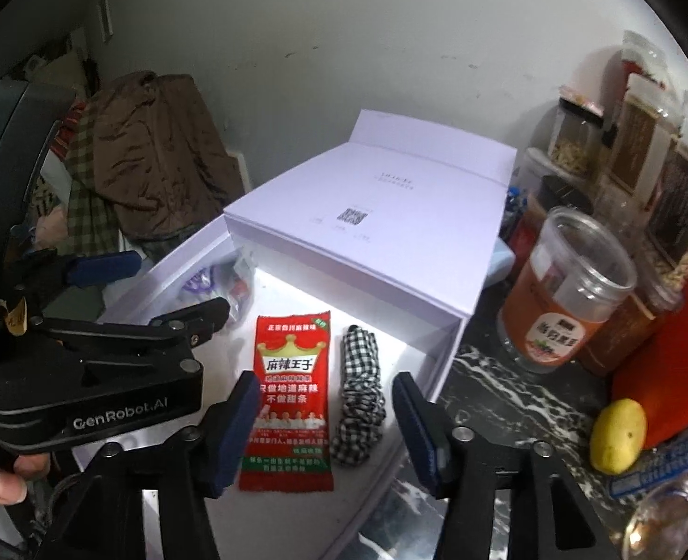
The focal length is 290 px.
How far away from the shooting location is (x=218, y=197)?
2.308ft

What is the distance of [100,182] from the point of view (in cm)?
43.2

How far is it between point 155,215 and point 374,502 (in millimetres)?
710

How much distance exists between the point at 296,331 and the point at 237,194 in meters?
0.631

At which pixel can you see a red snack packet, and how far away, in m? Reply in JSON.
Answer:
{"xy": [291, 391], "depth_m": 0.178}

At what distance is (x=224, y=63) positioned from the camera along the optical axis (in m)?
0.521

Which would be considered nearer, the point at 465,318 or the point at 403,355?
the point at 465,318

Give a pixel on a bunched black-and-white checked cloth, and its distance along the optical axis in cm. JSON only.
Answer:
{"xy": [359, 397], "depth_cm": 16.0}

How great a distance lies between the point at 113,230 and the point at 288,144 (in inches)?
18.01

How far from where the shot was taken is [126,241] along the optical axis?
21.94 inches

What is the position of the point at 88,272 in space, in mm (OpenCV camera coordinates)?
(-154, -8, 125)

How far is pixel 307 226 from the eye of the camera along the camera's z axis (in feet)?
0.733

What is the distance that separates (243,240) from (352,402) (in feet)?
0.572

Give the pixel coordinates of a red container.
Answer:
(665, 369)

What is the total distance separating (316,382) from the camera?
0.602 feet

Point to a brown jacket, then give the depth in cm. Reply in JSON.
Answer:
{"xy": [153, 158], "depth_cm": 52.7}

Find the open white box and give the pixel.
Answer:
[444,350]

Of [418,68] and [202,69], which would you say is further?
[202,69]

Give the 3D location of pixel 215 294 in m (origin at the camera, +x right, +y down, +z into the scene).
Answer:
(-0.097, 0.010, 0.203)

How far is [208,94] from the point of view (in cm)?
63.2

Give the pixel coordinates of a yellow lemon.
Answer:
[618, 441]

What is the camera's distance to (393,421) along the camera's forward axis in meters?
0.172

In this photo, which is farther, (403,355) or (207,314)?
(403,355)
